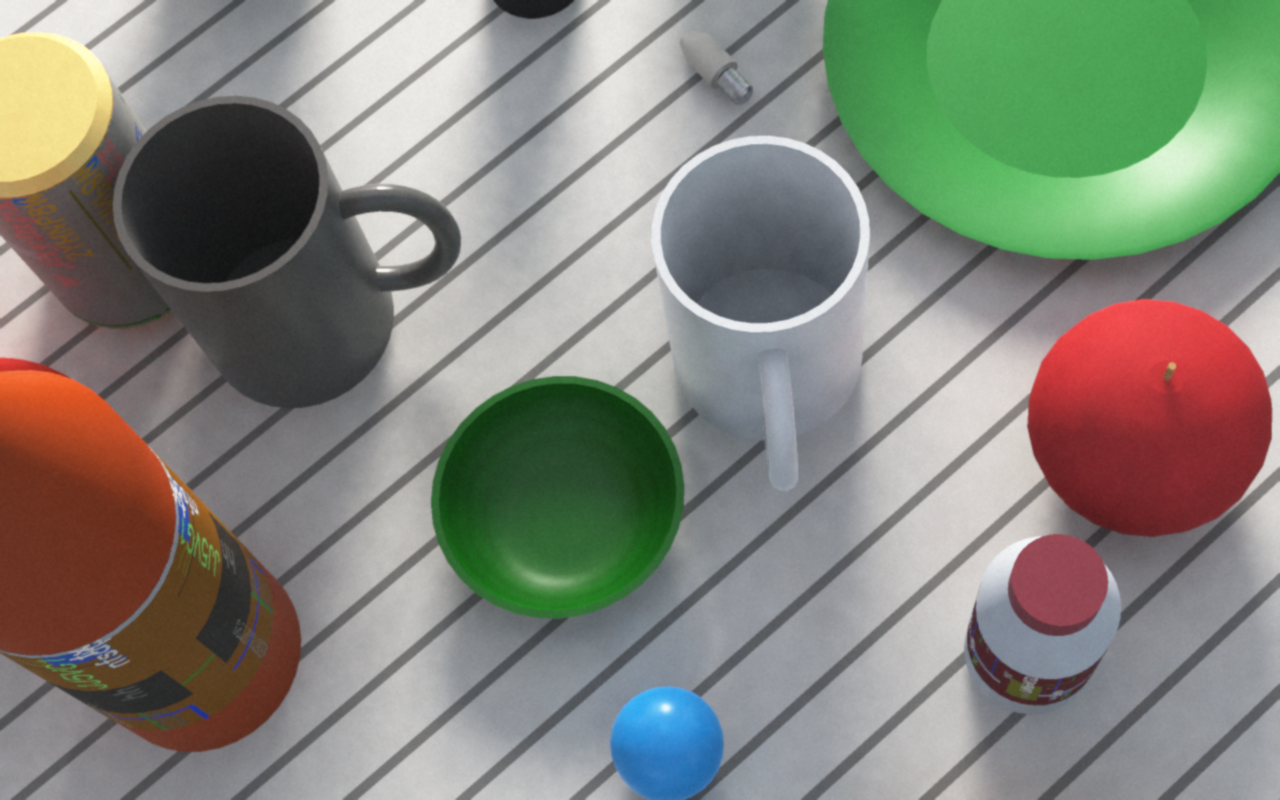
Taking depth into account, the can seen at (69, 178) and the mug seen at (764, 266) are 261 millimetres apart.
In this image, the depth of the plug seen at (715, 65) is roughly 769 millimetres.
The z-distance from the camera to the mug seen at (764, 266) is 743 millimetres.
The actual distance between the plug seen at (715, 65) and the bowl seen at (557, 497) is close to 190 millimetres.
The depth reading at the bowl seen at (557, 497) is 718 millimetres.
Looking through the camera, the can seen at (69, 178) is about 655 millimetres away.
